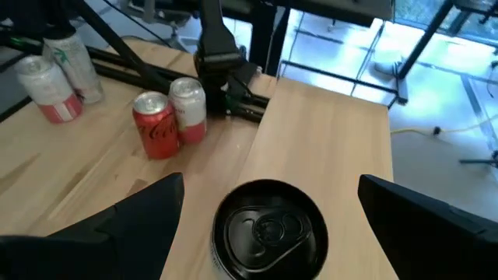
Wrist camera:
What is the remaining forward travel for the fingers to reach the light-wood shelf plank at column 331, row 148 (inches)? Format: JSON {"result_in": 9.3}
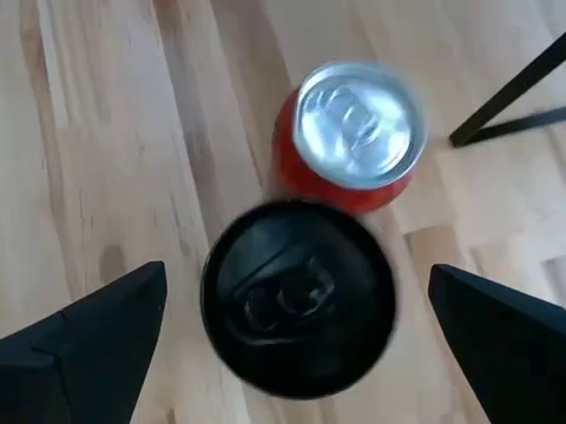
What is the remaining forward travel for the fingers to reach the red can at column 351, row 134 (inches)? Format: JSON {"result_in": 2.2}
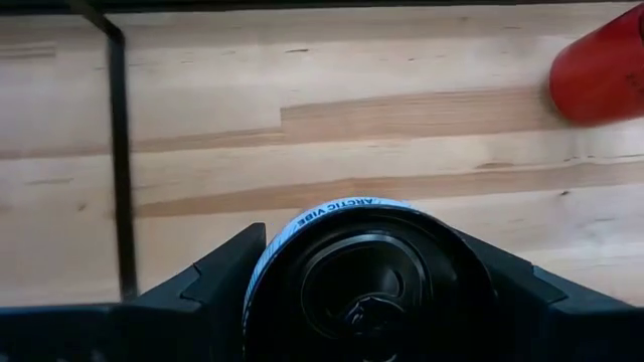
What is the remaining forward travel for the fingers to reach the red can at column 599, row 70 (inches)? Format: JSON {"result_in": 4.7}
